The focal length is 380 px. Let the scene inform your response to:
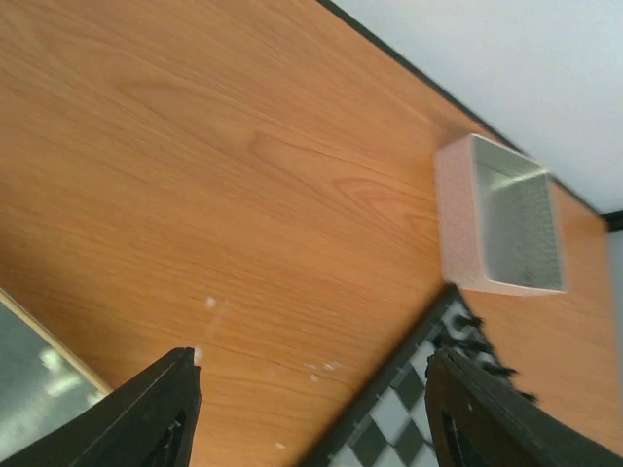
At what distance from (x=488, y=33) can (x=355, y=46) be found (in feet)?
0.554

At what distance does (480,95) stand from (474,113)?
3.7cm

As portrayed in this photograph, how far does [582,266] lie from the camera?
0.622 m

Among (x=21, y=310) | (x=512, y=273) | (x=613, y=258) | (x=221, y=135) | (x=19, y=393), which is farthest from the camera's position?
(x=613, y=258)

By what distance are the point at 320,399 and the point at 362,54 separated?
366mm

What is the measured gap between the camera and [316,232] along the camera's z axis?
34.4 cm

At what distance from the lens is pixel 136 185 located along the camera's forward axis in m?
0.268

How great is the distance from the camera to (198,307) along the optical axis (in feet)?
0.894

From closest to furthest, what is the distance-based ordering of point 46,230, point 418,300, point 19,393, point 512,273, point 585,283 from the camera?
point 19,393
point 46,230
point 418,300
point 512,273
point 585,283

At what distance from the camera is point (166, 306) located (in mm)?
261

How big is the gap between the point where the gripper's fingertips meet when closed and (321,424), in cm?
24.0

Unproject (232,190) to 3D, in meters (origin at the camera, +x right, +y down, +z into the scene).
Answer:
(-0.061, -0.036, 0.307)

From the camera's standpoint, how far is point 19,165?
23.3 cm

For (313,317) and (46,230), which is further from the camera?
(313,317)

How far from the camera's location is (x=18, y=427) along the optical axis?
204 millimetres

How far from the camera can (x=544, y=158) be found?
64.4 cm

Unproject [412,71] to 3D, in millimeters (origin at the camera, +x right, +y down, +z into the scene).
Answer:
(140, -219, 509)

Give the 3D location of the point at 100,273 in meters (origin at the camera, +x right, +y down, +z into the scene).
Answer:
(-0.134, 0.025, 0.244)

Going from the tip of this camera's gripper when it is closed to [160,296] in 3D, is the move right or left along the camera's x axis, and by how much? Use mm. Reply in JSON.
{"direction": "left", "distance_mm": 103}

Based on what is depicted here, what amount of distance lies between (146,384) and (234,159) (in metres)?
0.260

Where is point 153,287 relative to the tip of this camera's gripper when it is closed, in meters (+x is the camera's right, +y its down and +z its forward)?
(-0.107, 0.001, 0.164)

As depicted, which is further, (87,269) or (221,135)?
(221,135)

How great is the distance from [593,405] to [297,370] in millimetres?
500

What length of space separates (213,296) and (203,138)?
4.92 inches

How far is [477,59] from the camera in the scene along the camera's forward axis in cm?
49.5

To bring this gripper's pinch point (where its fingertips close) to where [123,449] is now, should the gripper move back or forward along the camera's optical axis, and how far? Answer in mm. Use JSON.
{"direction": "back", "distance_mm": 31}

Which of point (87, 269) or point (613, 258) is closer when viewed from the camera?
point (87, 269)
